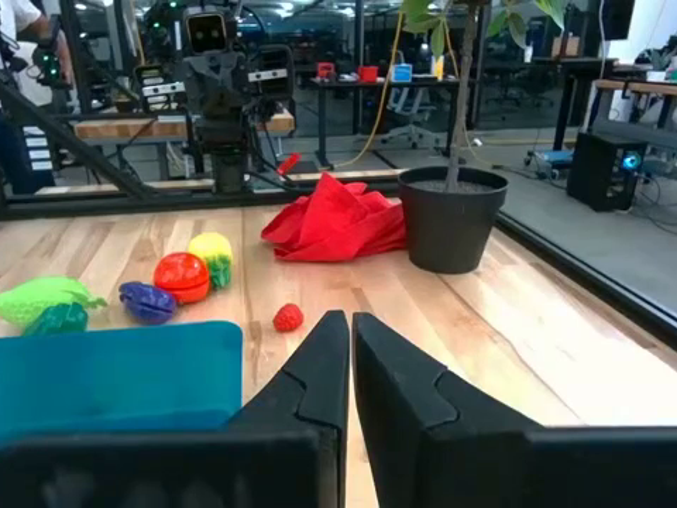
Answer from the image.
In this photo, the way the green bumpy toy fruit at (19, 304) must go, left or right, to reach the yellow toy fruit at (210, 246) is right.
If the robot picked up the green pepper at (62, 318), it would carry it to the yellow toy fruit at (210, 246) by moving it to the right in the frame.
